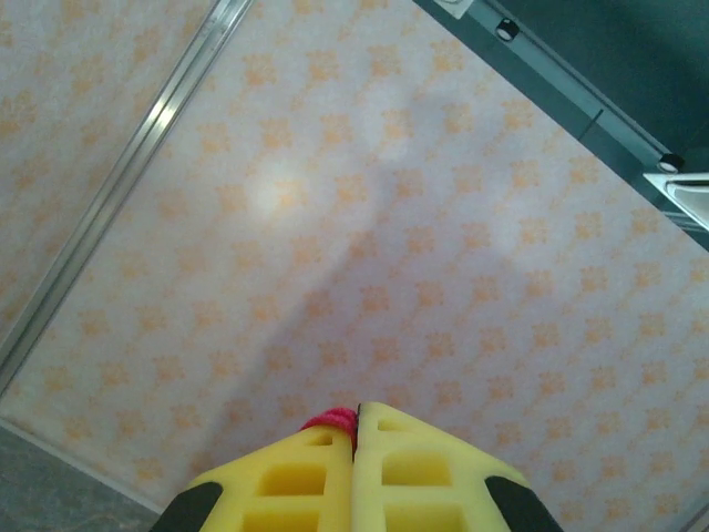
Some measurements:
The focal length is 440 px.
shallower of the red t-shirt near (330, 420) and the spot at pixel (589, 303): The red t-shirt near (330, 420)
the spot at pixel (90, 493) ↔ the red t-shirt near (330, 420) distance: 83 centimeters
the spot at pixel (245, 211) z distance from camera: 69 centimeters
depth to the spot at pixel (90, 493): 71 centimeters
